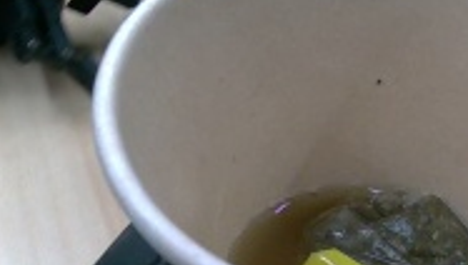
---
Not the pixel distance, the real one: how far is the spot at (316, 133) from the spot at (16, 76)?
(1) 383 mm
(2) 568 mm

(1) 383 mm

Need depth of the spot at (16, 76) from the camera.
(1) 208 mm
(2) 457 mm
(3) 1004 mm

(2) 457 mm

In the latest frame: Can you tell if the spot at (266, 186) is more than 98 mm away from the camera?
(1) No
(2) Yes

(2) Yes

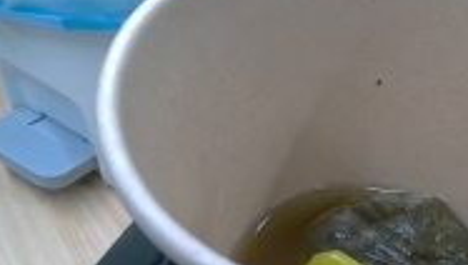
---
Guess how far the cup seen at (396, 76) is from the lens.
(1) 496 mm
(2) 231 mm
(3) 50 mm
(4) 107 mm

(4) 107 mm

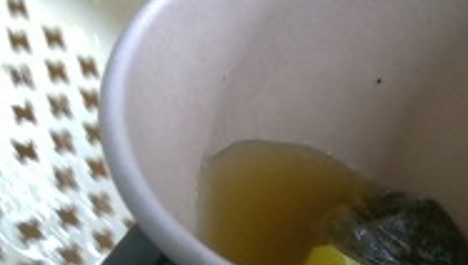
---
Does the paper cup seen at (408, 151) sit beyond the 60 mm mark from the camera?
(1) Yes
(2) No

(1) Yes

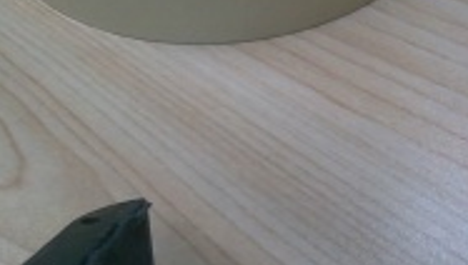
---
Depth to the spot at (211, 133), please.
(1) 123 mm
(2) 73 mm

(1) 123 mm

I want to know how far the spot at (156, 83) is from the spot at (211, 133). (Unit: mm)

20 mm.

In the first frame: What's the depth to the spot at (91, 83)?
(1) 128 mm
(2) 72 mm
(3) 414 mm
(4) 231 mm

(3) 414 mm

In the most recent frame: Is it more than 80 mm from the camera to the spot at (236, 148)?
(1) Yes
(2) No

(1) Yes

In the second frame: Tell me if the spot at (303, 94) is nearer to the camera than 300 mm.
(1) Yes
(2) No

(1) Yes

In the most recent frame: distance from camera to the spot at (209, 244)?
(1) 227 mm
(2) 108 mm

(2) 108 mm

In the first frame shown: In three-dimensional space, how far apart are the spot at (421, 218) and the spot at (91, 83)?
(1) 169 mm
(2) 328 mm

(2) 328 mm

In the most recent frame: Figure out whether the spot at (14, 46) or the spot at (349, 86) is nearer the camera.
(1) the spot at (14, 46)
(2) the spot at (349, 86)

(2) the spot at (349, 86)

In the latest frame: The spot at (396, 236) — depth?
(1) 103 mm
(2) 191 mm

(1) 103 mm

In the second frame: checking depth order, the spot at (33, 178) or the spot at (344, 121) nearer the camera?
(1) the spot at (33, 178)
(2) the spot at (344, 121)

(2) the spot at (344, 121)

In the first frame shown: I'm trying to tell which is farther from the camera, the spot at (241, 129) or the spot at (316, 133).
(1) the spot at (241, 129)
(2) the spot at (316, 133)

(2) the spot at (316, 133)

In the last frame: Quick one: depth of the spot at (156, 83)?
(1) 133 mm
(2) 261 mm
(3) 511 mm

(1) 133 mm

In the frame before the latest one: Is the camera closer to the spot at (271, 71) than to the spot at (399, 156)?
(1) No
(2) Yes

(2) Yes

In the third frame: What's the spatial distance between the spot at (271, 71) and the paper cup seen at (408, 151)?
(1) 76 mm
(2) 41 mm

(2) 41 mm

